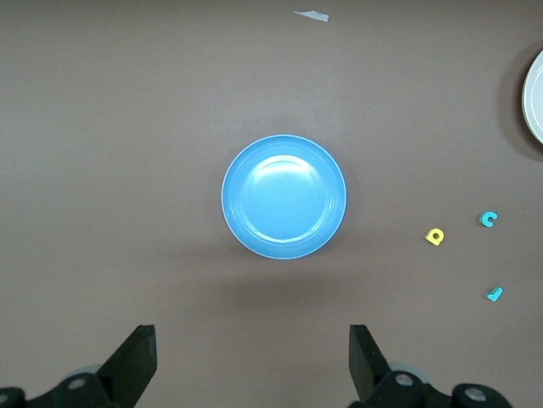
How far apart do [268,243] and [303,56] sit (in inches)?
11.98

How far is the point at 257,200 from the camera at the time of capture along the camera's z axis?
21.21 inches

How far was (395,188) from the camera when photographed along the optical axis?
54.1cm

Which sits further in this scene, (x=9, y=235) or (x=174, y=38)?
(x=9, y=235)

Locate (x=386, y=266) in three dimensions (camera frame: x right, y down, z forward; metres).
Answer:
(0.189, 0.099, 0.554)

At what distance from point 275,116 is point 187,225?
230mm

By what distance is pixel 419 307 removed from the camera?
560 millimetres

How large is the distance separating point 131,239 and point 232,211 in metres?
0.181

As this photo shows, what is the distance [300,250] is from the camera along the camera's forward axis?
0.535 metres

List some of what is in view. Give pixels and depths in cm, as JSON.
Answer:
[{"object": "blue plate", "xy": [284, 209], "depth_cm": 54.0}]

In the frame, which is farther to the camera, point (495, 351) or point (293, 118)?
point (495, 351)

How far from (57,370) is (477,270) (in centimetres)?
75.2

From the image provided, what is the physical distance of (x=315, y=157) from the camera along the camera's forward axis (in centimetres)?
52.6

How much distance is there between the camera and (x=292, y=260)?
21.82 inches

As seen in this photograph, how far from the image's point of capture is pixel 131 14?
51.7 centimetres

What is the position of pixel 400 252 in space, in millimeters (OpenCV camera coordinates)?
(212, 76, 551)

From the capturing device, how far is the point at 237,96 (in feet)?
1.734
